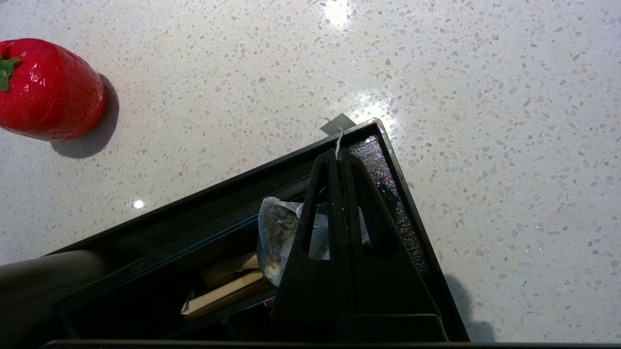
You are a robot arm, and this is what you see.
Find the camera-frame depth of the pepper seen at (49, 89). 204 mm
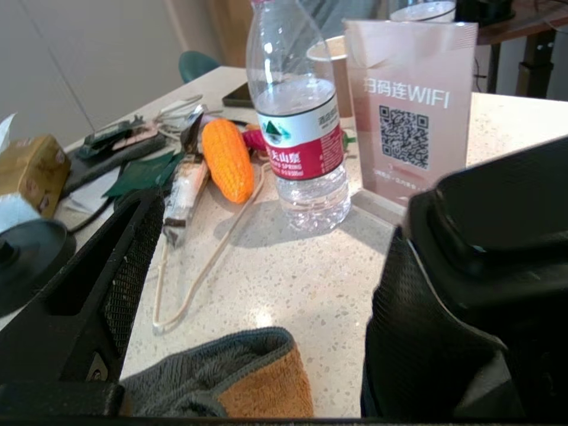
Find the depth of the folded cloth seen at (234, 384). 206 mm
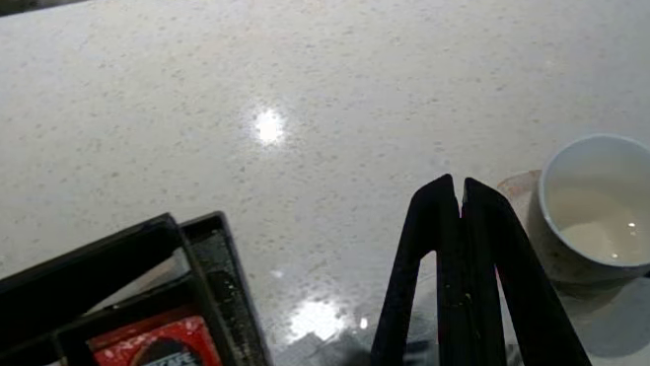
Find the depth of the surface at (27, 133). 512 mm
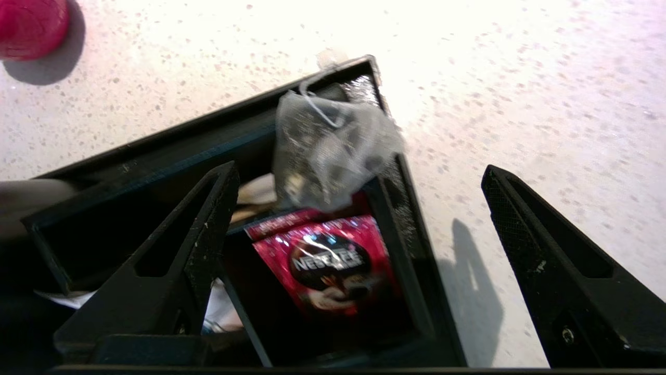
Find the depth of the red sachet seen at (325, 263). 162 mm
